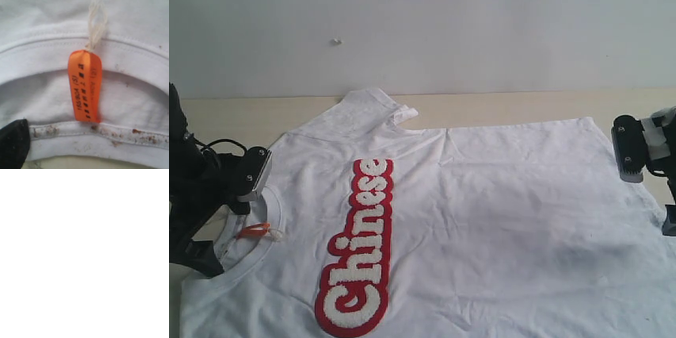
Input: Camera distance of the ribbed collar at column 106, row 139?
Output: 12.3 cm
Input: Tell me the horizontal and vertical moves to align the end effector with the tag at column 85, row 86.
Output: 1.0 cm to the left, 3.8 cm up
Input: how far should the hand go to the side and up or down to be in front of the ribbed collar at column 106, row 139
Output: 0.1 cm to the right, 0.6 cm down
